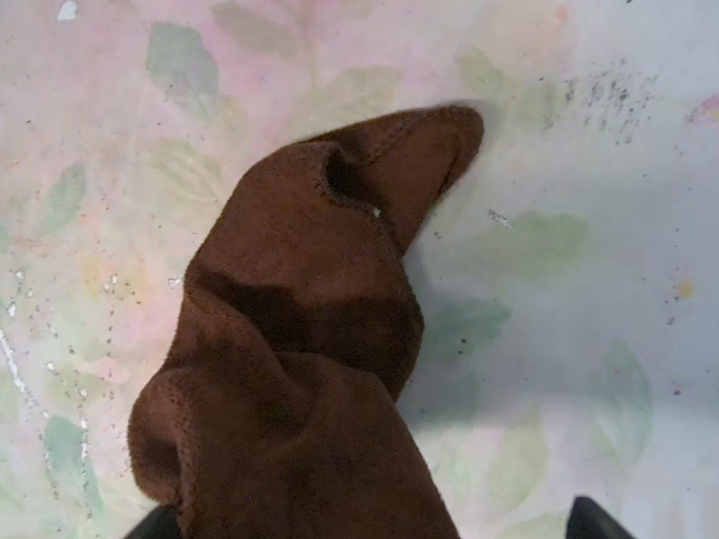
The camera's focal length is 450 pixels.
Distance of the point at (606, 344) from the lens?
19 cm

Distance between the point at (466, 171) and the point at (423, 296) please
6 cm

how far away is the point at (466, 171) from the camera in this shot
20 cm

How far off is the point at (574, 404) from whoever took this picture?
19 cm

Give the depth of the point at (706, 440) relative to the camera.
19 cm

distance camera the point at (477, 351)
20 cm

